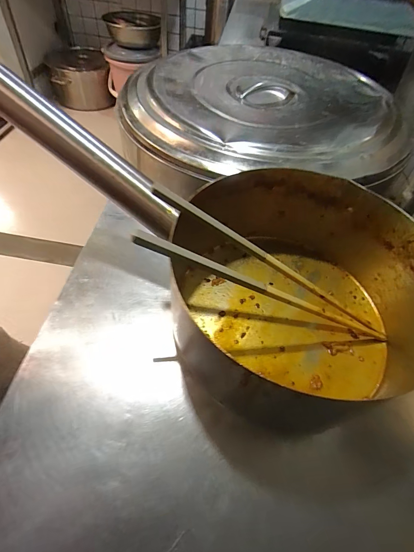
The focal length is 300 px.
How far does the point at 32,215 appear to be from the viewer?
2353mm

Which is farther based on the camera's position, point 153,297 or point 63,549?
point 153,297

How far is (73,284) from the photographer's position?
285mm

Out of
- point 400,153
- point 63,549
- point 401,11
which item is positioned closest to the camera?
point 63,549

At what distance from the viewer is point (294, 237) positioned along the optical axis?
33.4cm

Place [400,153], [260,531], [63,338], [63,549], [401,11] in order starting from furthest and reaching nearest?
[401,11] > [260,531] > [400,153] > [63,338] > [63,549]

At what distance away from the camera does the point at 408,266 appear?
0.258 metres

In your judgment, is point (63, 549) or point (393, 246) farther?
point (393, 246)

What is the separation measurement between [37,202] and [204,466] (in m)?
2.558

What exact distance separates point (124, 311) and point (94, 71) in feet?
8.031

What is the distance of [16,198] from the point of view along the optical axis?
2.285 meters

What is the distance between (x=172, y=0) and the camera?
6.987 ft

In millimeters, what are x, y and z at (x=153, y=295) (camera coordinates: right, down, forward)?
(-50, 18, 285)

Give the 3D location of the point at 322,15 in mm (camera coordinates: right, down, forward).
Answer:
(291, -657, 768)

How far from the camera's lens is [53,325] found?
25.7 centimetres

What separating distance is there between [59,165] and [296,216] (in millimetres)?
2315

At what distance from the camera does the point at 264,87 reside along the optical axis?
55.5 cm

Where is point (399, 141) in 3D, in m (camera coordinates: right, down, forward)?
(0.308, -0.216, 0.489)

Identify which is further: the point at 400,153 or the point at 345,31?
the point at 345,31

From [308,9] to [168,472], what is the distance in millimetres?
1021

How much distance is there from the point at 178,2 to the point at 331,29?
1.941 metres

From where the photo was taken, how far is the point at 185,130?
45.6 cm

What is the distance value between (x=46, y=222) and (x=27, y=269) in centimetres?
120.8
